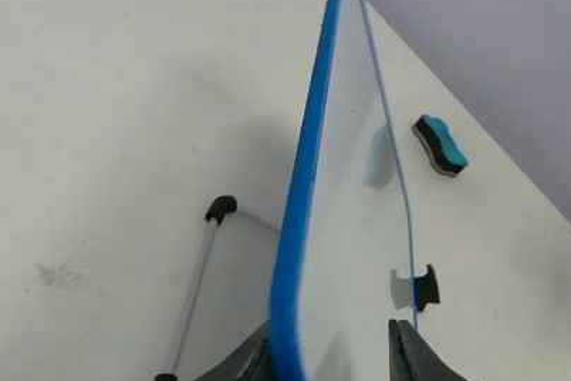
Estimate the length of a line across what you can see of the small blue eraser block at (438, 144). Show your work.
True span: about 7.4 cm
Edges: (422, 116), (456, 174)
Apparent span = sqrt((456 - 422)^2 + (174 - 116)^2) = 67 px
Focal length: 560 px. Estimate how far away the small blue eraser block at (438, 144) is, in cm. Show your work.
Depth = focal length * true span / apparent span = 560 * 7.4 / 67 = 61.9 cm
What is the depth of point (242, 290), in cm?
32.9
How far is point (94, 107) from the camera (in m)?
0.34
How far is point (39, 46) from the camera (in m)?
0.34
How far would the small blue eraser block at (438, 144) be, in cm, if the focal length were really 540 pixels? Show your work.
Depth = focal length * true span / apparent span = 540 * 7.4 / 67 = 59.6 cm
